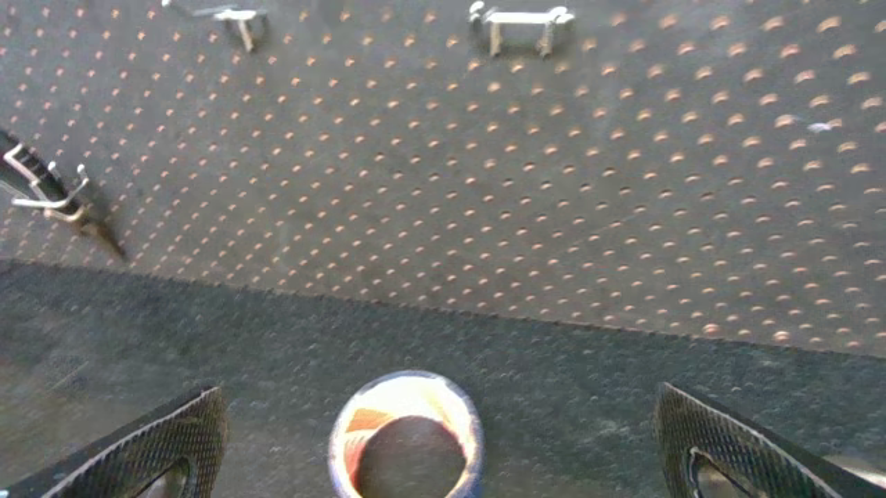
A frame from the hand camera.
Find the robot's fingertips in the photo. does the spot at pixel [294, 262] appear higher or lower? Higher.
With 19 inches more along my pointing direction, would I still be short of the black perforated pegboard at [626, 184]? No.
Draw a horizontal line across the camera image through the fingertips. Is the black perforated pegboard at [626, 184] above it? Yes.
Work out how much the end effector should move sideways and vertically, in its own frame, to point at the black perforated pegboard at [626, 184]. 11.6 centimetres to the right, then 2.5 centimetres down.
